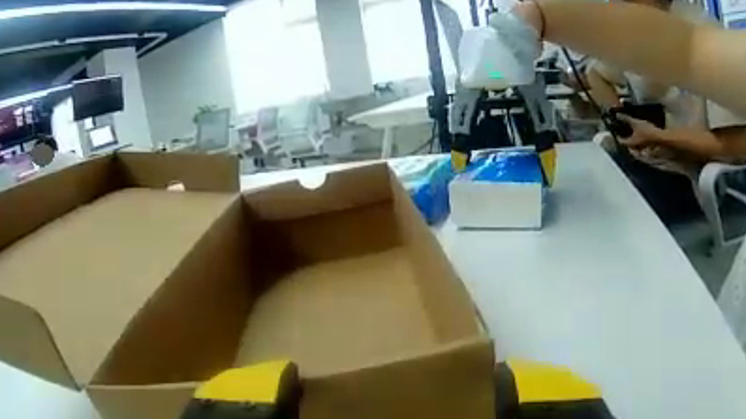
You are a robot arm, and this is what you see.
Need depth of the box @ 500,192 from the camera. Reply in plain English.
The box @ 500,192 lies at roughly 40.4 cm from the camera.
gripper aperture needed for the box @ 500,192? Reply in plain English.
The box @ 500,192 has a width of 10.2 cm.
